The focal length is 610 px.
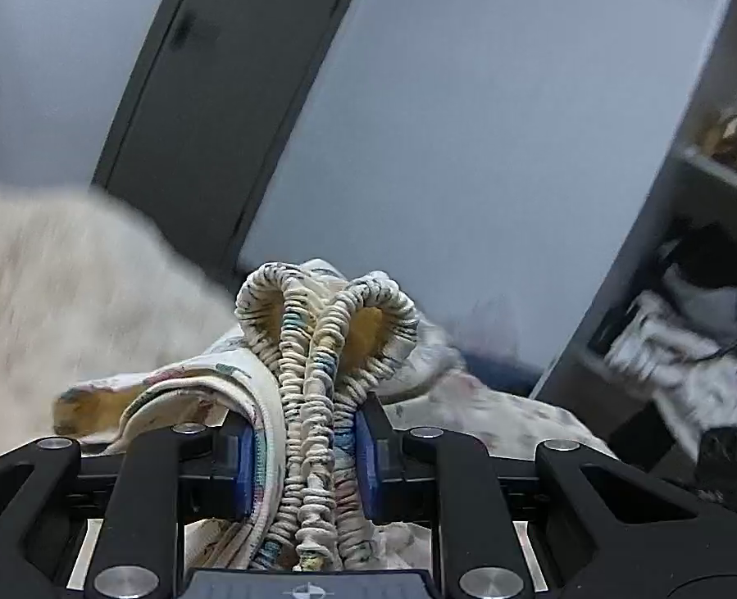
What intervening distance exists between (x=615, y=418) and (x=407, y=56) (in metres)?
1.481

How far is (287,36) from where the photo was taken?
87.49 inches

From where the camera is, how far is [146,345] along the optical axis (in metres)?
0.673

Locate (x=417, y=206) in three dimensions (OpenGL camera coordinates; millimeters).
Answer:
(174, 326, -2144)

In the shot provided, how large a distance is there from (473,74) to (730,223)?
105.0cm

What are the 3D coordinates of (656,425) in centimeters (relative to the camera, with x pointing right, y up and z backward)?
(65.1, -29.0, -126.2)

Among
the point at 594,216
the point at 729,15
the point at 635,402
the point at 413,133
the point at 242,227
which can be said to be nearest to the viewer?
the point at 729,15

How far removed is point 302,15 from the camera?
2215 millimetres

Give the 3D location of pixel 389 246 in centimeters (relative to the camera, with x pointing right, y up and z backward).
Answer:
(7.7, 19.1, -221.4)

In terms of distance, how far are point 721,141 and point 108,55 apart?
1.841 metres

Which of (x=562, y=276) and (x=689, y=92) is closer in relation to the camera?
(x=689, y=92)

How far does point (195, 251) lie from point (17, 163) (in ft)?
2.919

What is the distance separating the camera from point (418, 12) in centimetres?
214.5

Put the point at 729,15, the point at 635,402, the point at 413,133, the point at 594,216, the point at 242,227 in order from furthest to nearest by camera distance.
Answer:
1. the point at 242,227
2. the point at 413,133
3. the point at 594,216
4. the point at 635,402
5. the point at 729,15

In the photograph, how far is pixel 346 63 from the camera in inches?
92.53

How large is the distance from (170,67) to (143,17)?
21.4 cm

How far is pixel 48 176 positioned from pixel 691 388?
2.001m

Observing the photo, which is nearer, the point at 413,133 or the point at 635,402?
the point at 635,402

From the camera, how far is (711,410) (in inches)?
45.67

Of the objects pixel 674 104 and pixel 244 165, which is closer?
pixel 674 104

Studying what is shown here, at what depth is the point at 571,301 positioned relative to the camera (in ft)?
5.892

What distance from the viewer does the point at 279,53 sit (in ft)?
7.373

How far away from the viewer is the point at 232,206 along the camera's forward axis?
8.217 ft
